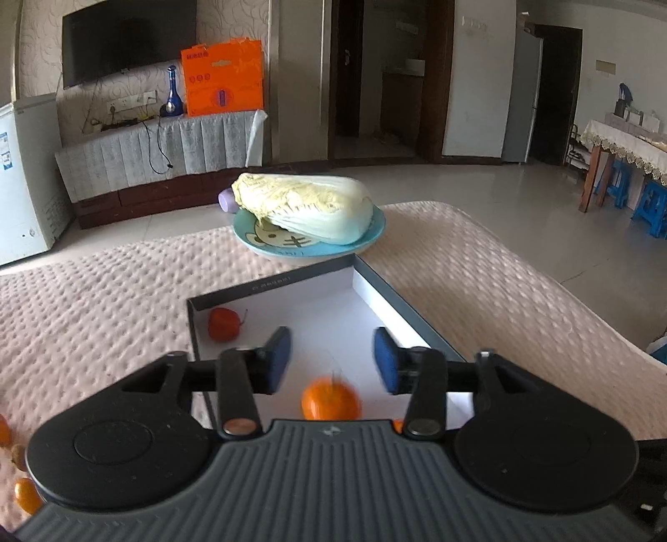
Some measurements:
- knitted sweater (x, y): No knitted sweater in view.
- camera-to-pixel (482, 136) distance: 246 cm.
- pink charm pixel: Can't see any pink charm.
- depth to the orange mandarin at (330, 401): 19 cm.
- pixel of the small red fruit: (224, 324)
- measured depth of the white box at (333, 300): 32 cm.
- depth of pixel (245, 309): 28 cm.
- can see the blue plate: Y.
